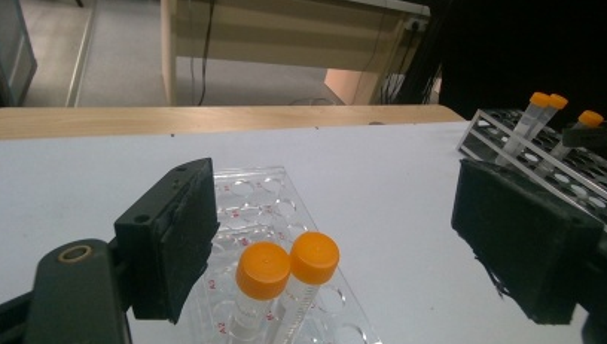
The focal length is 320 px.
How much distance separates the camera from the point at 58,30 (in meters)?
2.18

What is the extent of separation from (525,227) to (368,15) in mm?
1720

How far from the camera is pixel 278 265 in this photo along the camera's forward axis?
127 mm

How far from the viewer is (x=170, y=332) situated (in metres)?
0.21

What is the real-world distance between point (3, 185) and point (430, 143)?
526 mm

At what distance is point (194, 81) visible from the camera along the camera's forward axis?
155.5 centimetres

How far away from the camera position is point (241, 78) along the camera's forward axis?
2251 mm

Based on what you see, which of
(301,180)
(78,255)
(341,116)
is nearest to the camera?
(78,255)

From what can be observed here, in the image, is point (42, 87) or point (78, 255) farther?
point (42, 87)

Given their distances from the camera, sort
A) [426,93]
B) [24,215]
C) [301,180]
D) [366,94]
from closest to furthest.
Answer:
[24,215], [301,180], [426,93], [366,94]

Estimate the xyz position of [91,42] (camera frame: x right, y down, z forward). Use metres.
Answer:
(-1.434, -0.876, 2.160)

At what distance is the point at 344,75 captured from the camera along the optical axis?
7.315 feet

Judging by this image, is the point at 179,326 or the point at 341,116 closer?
the point at 179,326

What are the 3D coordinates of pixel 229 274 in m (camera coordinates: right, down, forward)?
(-0.041, 0.057, 0.179)

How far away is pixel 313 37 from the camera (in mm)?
1574

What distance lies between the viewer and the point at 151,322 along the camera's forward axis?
0.703 feet

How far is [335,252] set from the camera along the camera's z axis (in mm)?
139

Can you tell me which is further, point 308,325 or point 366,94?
point 366,94

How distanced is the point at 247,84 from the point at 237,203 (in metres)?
2.10

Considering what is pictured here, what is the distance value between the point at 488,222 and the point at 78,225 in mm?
291

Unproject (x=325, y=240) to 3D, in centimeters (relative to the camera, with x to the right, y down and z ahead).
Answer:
(1.0, 3.0, 14.3)

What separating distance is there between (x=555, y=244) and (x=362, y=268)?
0.24 m

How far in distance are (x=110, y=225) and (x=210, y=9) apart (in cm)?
131.5
